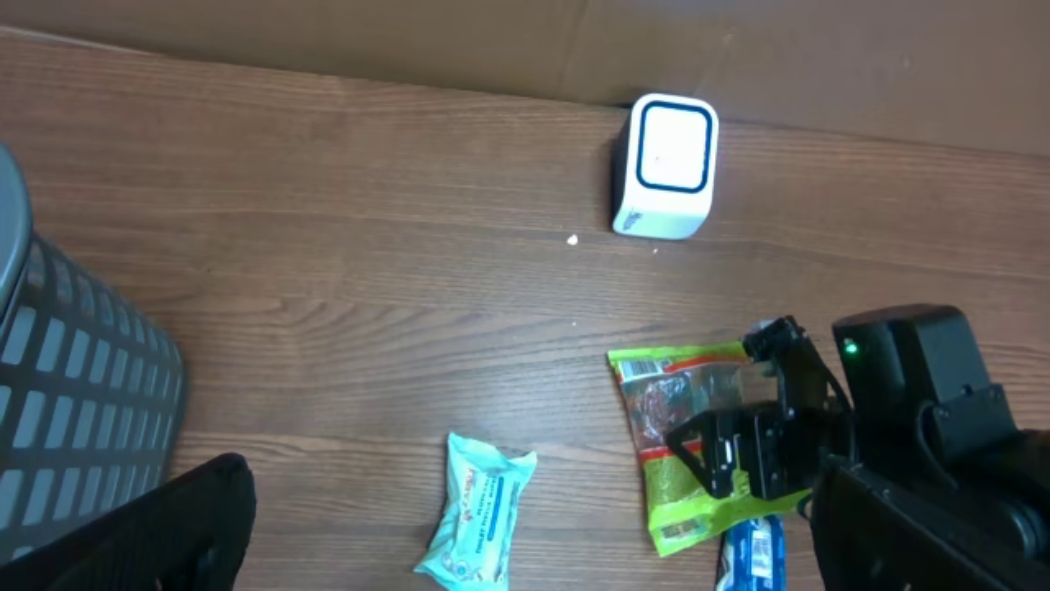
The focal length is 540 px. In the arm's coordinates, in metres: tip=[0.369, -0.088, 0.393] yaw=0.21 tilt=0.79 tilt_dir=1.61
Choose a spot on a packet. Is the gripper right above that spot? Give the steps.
Packet: at (465, 563)
Going straight down, the gripper lands at: (449, 474)
Error right in the image ≈ 0.014 m
Error up in the image ≈ -0.066 m
Image right, in the arm's axes = (cos(yaw), sin(yaw)) = (cos(0.21), sin(0.21)) = (0.978, 0.208)
Image up, in the arm's axes = (-sin(yaw), cos(yaw)) = (-0.208, 0.978)
Move = error right × image right + error up × image up = 0.014 × (0.978, 0.208) + (-0.066) × (-0.208, 0.978) = (0.027, -0.062) m
Target = tip + move = (0.369, -0.088) + (0.027, -0.062) = (0.396, -0.150) m
Length of the move = √(0.027² + (-0.062)²) = 0.068 m
Lined up (within 0.02 m)? 0.068 ≥ 0.02, so no
